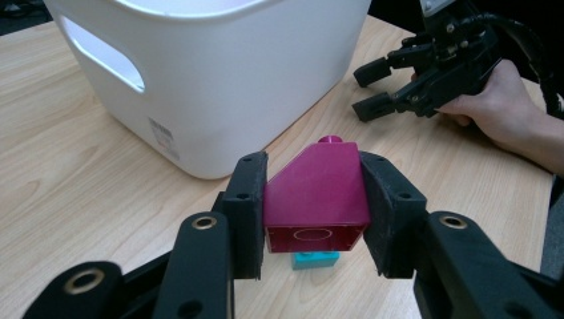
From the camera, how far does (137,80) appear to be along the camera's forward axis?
1.009 feet

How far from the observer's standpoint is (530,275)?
2.41 inches

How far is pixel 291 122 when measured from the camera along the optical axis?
289 millimetres

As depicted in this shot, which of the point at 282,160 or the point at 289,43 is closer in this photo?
the point at 289,43

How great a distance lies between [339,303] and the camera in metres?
0.200

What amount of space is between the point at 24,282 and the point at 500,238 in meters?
0.361

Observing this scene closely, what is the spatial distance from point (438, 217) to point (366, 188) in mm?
27

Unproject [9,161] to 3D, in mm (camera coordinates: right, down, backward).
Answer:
(-230, 1, -243)

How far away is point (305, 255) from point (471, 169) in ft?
0.680

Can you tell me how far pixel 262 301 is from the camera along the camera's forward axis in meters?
0.196

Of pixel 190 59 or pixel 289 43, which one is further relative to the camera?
pixel 289 43

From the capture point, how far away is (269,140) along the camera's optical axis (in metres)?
0.267

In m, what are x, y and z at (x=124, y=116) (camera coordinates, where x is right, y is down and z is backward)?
(-0.134, -0.037, -0.243)

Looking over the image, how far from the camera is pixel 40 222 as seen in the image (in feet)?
0.701

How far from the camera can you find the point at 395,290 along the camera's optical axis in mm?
209

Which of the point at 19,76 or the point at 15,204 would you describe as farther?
the point at 19,76

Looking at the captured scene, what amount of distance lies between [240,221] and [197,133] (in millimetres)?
130

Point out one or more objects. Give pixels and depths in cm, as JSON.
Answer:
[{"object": "magenta sloped block", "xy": [317, 198], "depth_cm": 9.5}, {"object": "white bin", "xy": [200, 80], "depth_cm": 15.9}, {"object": "teal block", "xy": [315, 259], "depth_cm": 19.8}]
